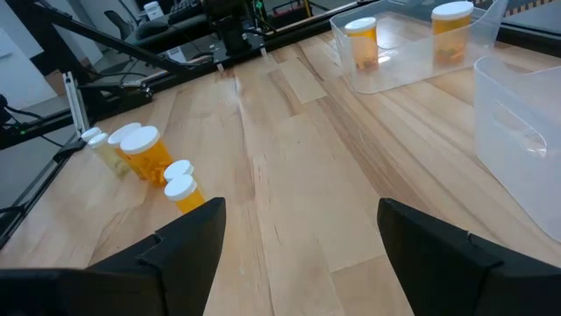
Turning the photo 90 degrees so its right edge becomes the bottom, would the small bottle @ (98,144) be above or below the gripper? above
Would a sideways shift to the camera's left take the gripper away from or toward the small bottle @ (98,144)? toward
